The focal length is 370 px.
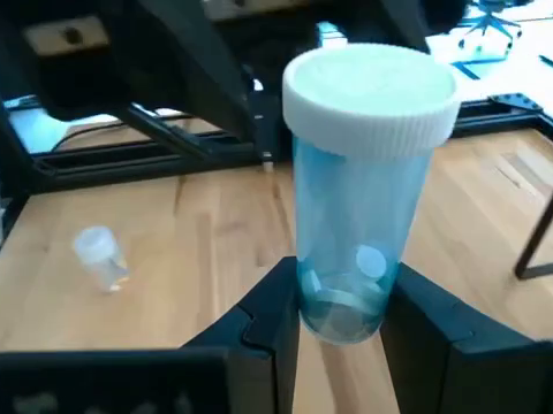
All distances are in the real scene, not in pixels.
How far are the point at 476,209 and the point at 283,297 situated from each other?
413mm

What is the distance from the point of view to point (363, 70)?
0.067 meters

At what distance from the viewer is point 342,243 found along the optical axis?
0.244 feet

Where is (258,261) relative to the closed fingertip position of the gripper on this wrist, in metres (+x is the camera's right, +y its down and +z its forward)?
(-0.036, 0.037, 0.278)

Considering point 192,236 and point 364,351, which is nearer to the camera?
point 364,351

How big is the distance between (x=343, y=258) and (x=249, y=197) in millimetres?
394

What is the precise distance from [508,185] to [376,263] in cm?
46.2

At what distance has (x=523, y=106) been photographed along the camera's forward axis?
0.556 metres

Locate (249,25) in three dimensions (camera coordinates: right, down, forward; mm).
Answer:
(-9, -62, 128)

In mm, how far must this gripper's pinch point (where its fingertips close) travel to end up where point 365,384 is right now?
217

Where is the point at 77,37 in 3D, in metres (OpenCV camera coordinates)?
(-0.062, -0.054, 0.122)

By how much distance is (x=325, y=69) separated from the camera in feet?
0.222

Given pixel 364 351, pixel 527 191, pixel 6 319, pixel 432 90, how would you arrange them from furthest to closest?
pixel 527 191, pixel 6 319, pixel 364 351, pixel 432 90

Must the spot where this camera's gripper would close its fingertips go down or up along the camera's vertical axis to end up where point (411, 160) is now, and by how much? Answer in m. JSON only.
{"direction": "up", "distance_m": 0.027}

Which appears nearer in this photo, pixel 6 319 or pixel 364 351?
pixel 364 351

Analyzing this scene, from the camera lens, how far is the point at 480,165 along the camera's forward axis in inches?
19.04

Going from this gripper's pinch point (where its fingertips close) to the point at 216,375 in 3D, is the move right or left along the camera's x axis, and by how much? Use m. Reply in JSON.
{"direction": "left", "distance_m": 0.024}

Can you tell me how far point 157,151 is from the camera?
1.732ft

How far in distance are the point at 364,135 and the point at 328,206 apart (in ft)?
0.058

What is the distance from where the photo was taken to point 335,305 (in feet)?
0.277

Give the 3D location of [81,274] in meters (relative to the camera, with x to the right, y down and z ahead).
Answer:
(-0.197, 0.068, 0.390)

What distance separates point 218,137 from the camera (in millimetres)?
538

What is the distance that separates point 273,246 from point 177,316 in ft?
0.388

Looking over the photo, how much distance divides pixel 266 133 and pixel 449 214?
0.833 ft

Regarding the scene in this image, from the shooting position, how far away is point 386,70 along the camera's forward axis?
6.6cm

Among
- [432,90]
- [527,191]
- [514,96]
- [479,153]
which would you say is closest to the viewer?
[432,90]

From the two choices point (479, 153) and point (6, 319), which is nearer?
point (6, 319)
